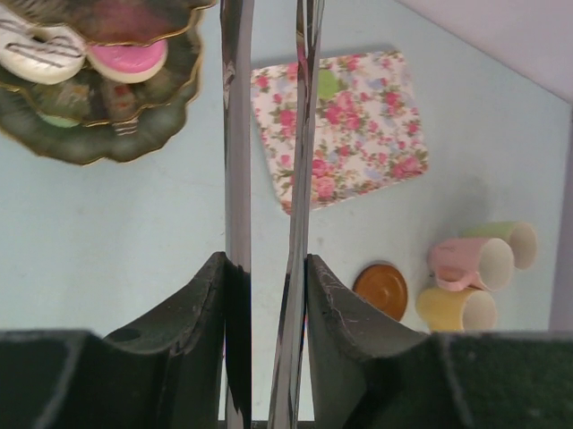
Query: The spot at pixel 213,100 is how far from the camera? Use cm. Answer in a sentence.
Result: I'd say 51.8 cm.
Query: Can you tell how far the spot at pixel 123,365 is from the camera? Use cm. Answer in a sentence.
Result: The spot at pixel 123,365 sits about 4.3 cm away.
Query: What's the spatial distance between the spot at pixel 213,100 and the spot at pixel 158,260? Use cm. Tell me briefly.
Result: approx 22.5 cm
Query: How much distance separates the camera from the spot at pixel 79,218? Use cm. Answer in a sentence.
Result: That's 44.3 cm.
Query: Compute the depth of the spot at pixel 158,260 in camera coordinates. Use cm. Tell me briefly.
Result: Approximately 48.2 cm.
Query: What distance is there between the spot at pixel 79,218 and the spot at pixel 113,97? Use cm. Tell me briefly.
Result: Best guess: 14.6 cm.
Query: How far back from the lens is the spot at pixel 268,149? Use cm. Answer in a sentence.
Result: The camera is 54.9 cm from the spot at pixel 268,149.
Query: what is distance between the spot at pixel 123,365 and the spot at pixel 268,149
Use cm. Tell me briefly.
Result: Around 51.7 cm.
